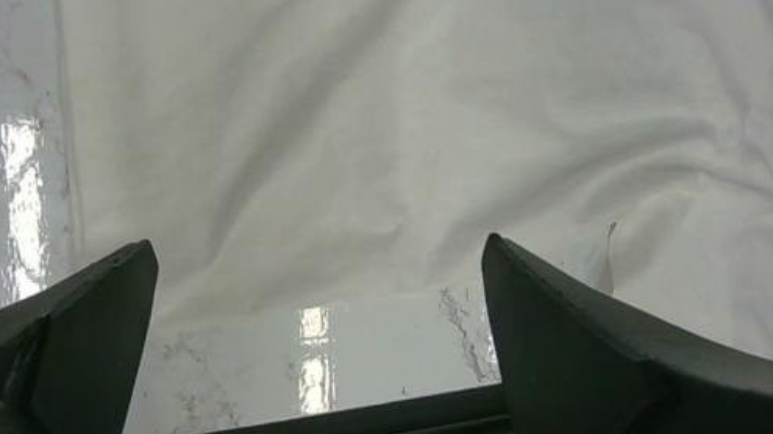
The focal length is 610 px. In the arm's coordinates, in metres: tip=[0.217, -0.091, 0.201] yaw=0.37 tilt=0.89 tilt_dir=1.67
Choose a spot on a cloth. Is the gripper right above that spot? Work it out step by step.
Cloth: pixel (378, 33)
Spot straight below the gripper: (211, 200)
Offset right in the picture ≈ 0.096 m
Offset up in the picture ≈ 0.093 m
Picture right, in the arm's axes = (cos(yaw), sin(yaw)) = (cos(0.37), sin(0.37)) = (0.932, 0.362)
Picture up, in the arm's axes = (-sin(yaw), cos(yaw)) = (-0.362, 0.932)
Move = offset right × picture right + offset up × picture up = 0.096 × (0.932, 0.362) + 0.093 × (-0.362, 0.932) = (0.056, 0.121) m
Goal = tip + move = (0.217, -0.091) + (0.056, 0.121) = (0.273, 0.030) m
Distance to move = √(0.056² + 0.121²) = 0.133 m
Lined up (within 0.02 m)? 0.133 ≥ 0.02, so no
